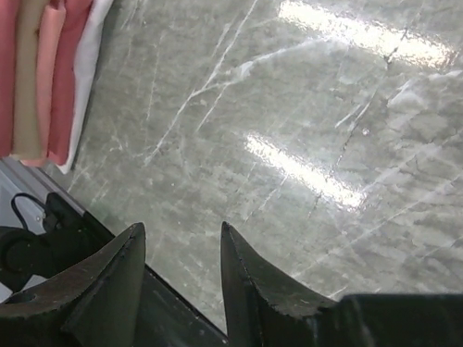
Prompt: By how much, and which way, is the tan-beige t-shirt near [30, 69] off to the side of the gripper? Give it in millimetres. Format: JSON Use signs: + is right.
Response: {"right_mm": -184}

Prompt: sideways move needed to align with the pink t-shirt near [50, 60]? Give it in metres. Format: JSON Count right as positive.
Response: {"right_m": -0.161}

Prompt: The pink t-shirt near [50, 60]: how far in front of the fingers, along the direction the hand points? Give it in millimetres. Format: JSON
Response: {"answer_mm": 293}

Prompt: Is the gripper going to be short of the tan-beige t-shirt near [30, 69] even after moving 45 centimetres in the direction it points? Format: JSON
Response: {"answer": false}

